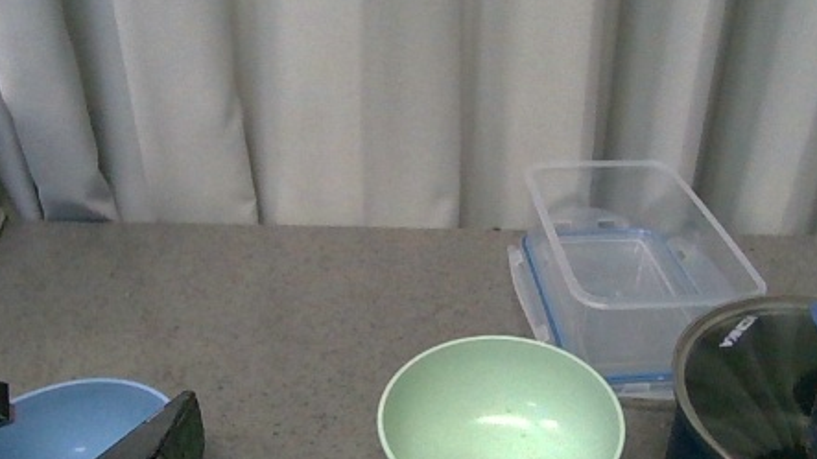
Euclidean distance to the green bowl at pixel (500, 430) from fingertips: 14.5 inches
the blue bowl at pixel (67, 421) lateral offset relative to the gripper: Left 8.6 inches
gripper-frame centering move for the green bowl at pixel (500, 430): Right 1.4 inches, then down 10.2 inches
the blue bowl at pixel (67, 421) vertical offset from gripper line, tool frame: Down 9.1 inches
